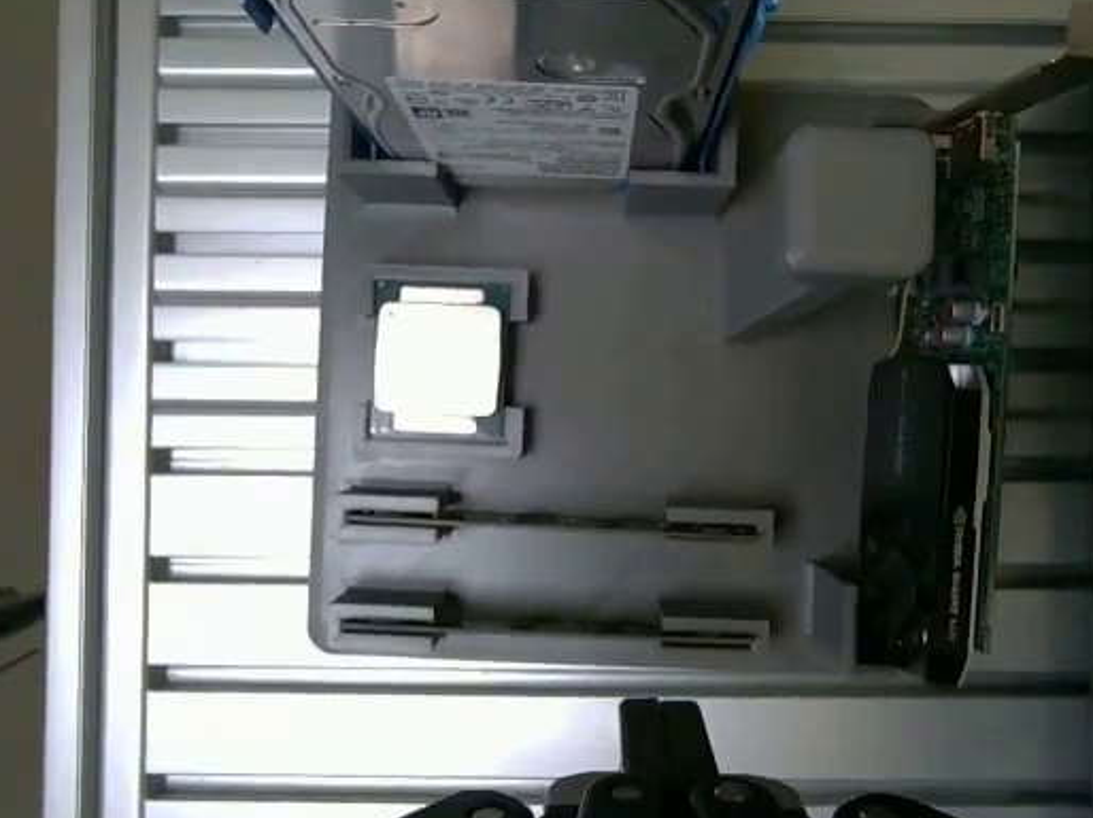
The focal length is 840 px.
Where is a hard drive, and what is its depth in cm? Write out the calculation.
Location: (498, 58)
Edge pixels: (303, 50), (737, 70)
Span in the image = √((737 - 303)² + (70 - 50)²) = 434 px
Actual span ≈ 10.2 cm
Depth = focal length × actual span / span in the image = 840 × 10.2 / 434 = 19.7 cm
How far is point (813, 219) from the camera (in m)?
0.160
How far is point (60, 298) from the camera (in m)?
0.305
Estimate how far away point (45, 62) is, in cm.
120.4
